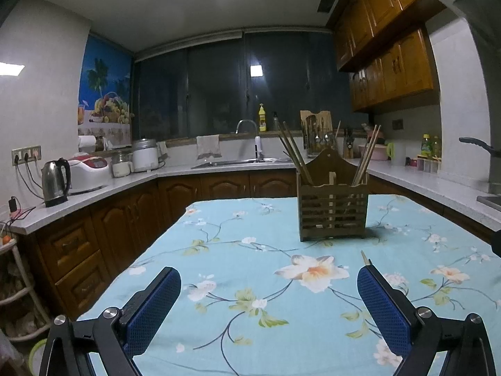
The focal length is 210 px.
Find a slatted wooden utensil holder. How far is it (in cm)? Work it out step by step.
Position in the image: (332, 207)
Opposite edges: (330, 148), (335, 237)
Apparent size = √((335 − 330)² + (237 − 148)²) = 89 px
Physical size ≈ 19.2 cm
Distance = focal length × physical size ÷ apparent size = 210 × 19.2 ÷ 89 = 45.3 cm
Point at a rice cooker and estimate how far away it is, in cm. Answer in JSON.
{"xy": [145, 152], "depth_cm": 165.0}
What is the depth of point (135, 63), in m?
1.782
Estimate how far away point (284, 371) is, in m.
0.158
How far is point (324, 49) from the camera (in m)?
1.792
